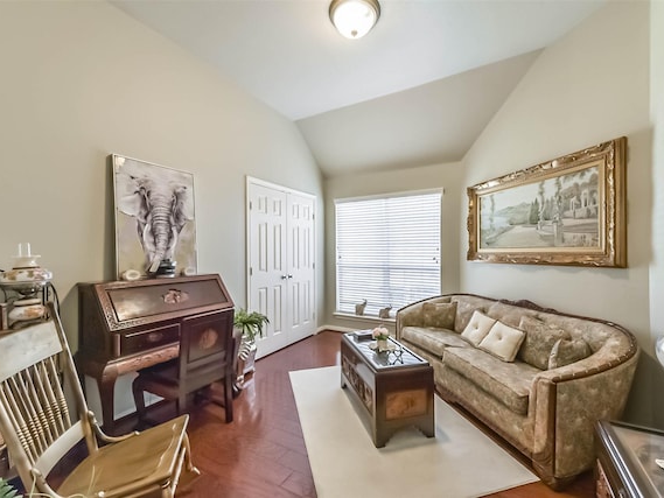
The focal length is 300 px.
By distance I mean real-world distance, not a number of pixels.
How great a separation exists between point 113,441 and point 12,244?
1428 mm

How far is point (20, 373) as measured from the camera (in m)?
1.44

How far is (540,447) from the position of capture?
175cm

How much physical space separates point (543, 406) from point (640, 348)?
108cm

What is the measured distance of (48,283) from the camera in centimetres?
215

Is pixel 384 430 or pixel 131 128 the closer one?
pixel 384 430

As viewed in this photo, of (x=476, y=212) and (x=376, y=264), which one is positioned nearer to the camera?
(x=476, y=212)

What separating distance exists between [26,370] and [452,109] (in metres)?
4.30

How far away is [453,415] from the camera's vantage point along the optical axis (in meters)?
2.54

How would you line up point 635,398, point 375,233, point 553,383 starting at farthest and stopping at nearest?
point 375,233 > point 635,398 > point 553,383

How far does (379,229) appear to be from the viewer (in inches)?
195

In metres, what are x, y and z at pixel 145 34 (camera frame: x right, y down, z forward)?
(-1.62, -1.89, 2.74)

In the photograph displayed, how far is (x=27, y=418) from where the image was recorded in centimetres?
142

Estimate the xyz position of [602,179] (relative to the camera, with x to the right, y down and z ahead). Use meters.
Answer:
(2.25, -0.58, 2.35)

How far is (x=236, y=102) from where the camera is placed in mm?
3606

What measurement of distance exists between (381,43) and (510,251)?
2.55 meters

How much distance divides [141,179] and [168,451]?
7.14 feet

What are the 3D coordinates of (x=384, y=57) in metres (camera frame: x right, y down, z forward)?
(0.53, -1.89, 2.93)

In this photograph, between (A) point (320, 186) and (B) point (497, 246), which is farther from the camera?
(A) point (320, 186)

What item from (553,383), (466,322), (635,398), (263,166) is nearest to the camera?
(553,383)

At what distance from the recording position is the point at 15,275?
1860 mm

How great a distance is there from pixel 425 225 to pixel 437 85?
193cm

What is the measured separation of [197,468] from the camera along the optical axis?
203cm
